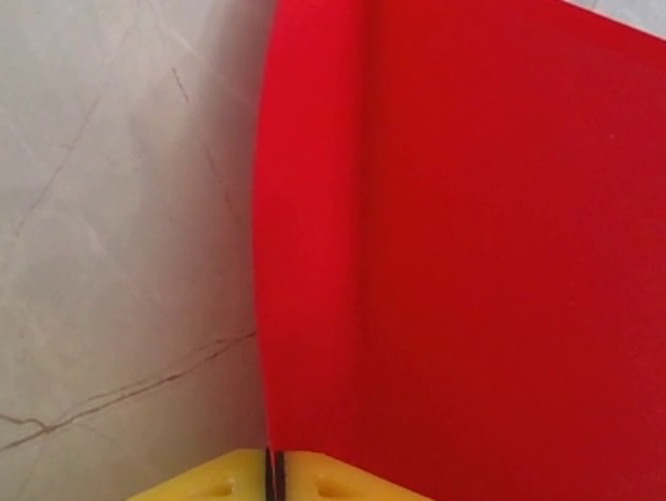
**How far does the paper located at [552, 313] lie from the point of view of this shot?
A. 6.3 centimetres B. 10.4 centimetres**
B

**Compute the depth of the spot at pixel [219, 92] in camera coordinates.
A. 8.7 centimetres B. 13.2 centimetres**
A

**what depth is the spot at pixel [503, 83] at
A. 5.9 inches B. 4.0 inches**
B

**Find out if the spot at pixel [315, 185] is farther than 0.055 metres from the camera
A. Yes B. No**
A

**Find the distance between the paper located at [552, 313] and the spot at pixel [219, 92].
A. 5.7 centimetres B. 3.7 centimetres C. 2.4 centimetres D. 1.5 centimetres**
A

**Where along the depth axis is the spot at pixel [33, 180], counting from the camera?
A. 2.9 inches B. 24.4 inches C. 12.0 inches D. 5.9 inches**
A

